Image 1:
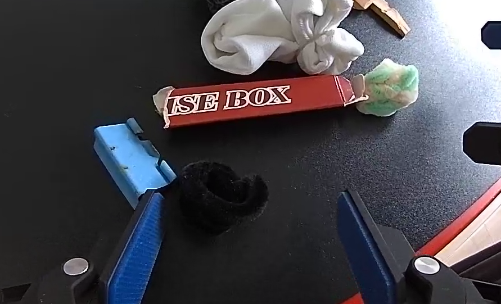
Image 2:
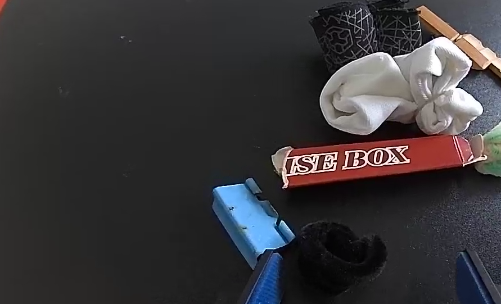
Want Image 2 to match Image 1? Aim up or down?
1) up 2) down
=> 2
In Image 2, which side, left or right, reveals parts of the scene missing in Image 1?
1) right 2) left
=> 2
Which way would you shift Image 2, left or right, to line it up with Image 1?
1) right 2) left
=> 2
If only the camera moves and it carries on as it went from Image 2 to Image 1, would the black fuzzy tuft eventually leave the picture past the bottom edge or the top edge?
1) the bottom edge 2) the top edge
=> 2
